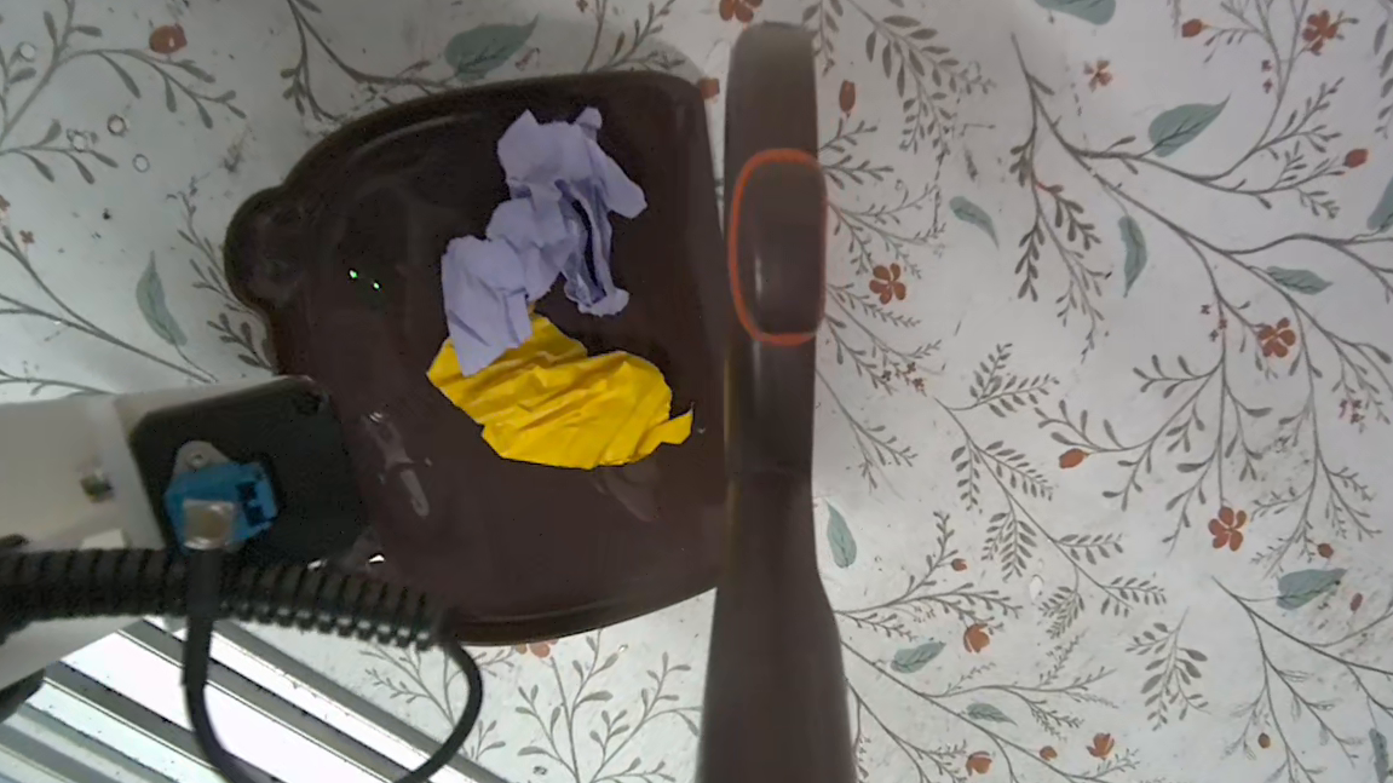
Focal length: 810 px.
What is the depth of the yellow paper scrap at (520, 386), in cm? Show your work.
Actual size ≈ 7.2 cm
Endpoints: (440, 352), (662, 446)
Apparent size = √((662 − 440)² + (446 − 352)²) = 241 px
Distance = focal length × actual size / apparent size = 810 × 7.2 / 241 = 24.2 cm
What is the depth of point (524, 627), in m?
0.276
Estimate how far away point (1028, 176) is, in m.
0.301
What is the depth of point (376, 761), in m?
0.321
